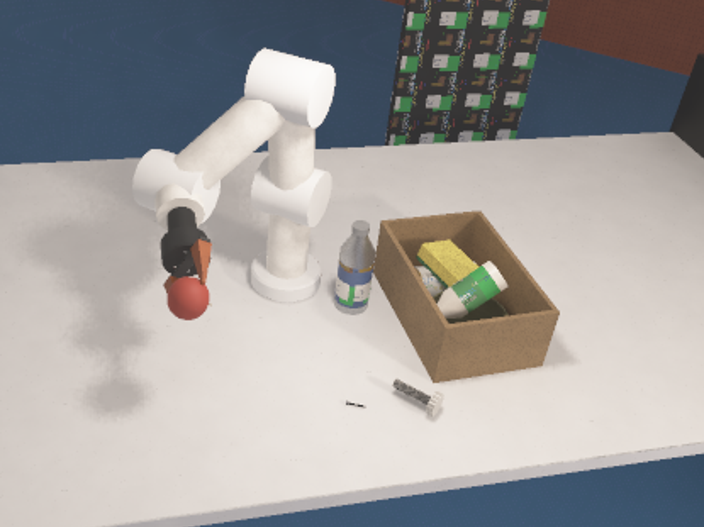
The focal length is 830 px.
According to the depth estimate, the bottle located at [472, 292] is one hundred forty centimetres from the camera.
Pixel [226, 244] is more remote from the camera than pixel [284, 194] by twenty-four centimetres.
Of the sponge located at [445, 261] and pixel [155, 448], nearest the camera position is pixel [155, 448].
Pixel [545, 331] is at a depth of one hundred thirty-seven centimetres.
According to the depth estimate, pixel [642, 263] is one hundred seventy-one centimetres from the camera.
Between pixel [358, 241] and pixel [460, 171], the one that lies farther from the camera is pixel [460, 171].
